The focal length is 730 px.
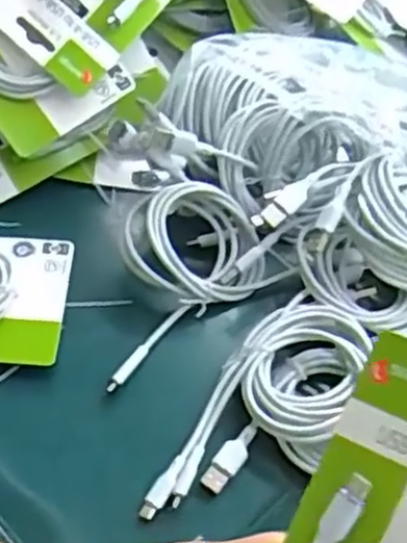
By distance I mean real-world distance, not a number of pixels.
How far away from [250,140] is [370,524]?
294 mm

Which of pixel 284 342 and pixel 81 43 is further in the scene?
pixel 81 43

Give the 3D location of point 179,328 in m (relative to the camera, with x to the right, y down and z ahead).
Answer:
(-0.016, 0.037, 0.464)

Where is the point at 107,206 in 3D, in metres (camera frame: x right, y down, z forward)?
(-0.070, -0.046, 0.531)

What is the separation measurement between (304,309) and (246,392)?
6.8 cm

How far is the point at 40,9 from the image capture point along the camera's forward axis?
500 millimetres

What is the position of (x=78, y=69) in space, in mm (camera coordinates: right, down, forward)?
(-85, -135, 503)

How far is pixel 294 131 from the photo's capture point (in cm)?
49.5

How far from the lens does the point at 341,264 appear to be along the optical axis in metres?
0.492

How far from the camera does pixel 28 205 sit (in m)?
0.503

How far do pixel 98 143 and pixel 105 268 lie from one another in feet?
0.331

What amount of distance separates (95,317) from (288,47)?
224 millimetres

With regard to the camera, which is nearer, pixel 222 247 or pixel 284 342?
pixel 284 342

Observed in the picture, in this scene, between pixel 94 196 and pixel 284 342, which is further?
pixel 94 196

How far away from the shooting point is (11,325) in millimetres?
438

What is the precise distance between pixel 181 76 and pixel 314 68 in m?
0.088

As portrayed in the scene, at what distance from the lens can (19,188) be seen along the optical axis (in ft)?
1.690

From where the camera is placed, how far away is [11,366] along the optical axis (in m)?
0.424

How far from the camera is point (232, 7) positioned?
1.968ft

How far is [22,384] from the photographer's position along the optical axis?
42.6 cm

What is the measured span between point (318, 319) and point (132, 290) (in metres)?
0.119
